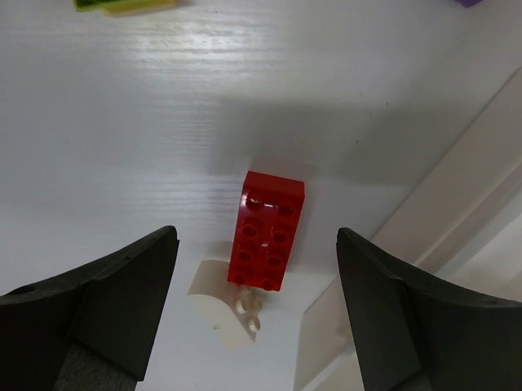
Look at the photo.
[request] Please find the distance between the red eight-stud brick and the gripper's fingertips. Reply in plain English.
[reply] 0.020 m from the fingertips.
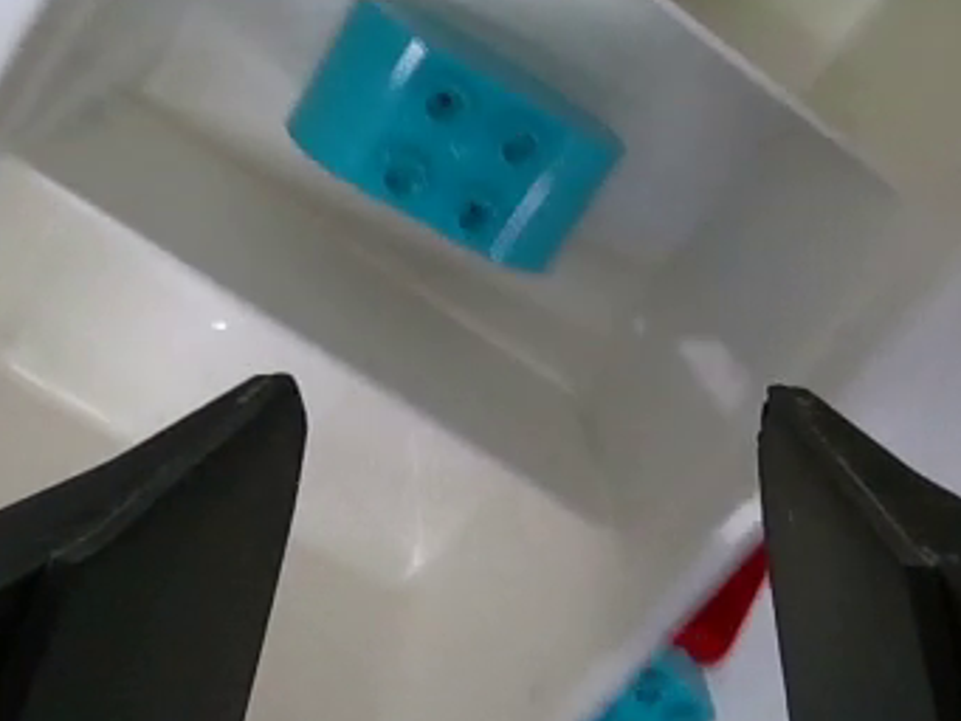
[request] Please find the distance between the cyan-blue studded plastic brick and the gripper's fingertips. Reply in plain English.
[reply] 0.078 m from the fingertips.
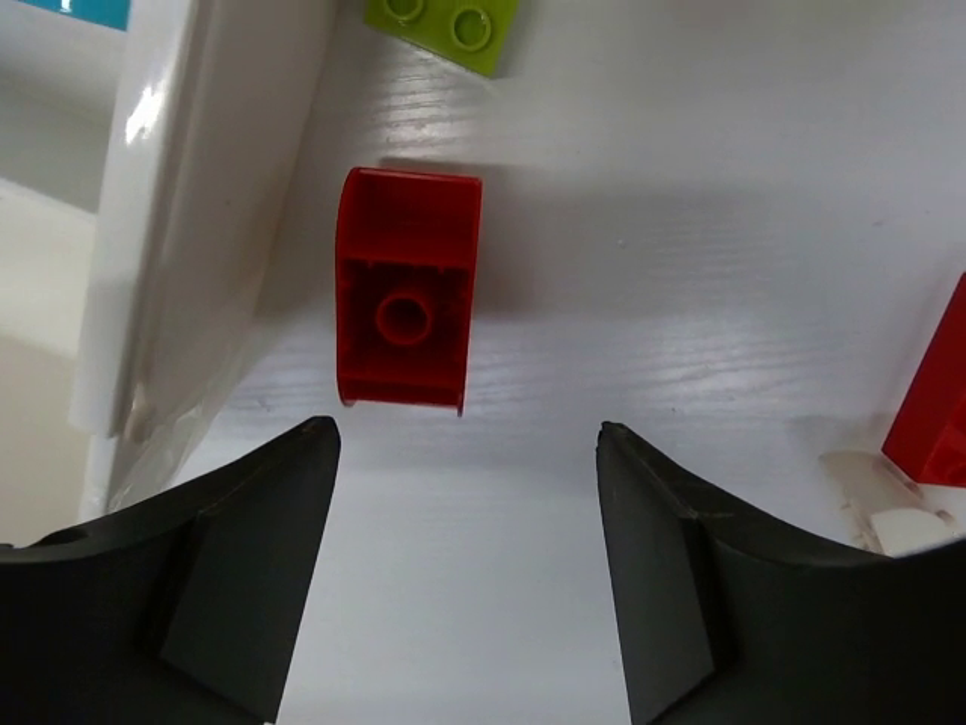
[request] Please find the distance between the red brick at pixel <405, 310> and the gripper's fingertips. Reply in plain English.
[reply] 0.034 m from the fingertips.
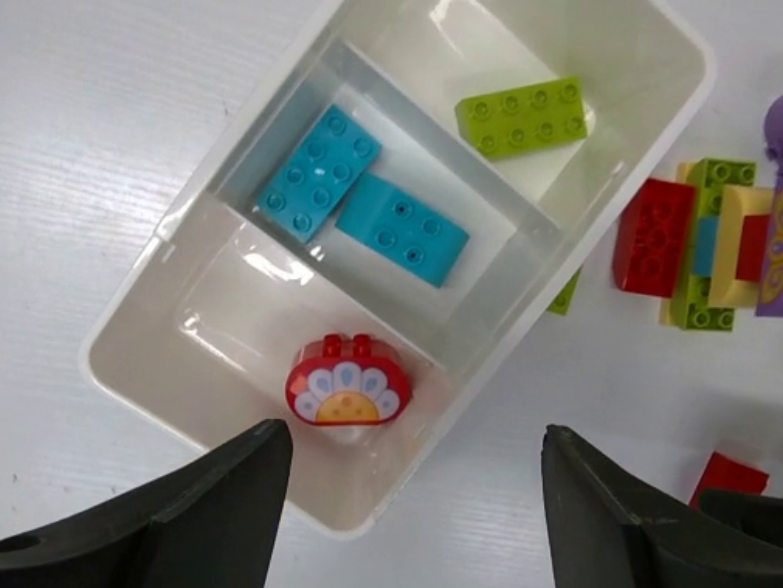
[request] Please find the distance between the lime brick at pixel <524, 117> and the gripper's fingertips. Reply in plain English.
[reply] 0.226 m from the fingertips.
